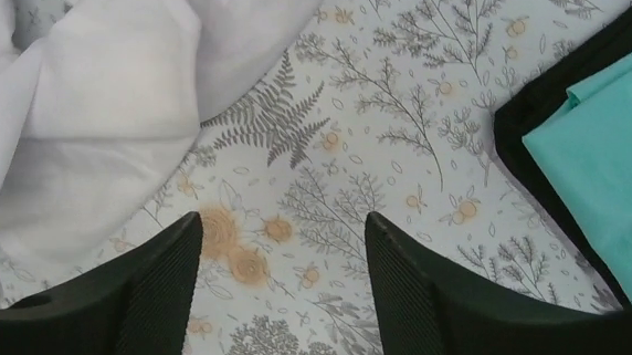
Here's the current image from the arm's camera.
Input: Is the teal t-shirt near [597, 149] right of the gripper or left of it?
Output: Should be right.
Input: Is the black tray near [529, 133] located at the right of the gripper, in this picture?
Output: yep
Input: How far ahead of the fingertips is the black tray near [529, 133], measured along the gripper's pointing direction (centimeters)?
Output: Around 11.0cm to go.
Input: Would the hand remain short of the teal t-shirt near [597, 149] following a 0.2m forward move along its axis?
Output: nope
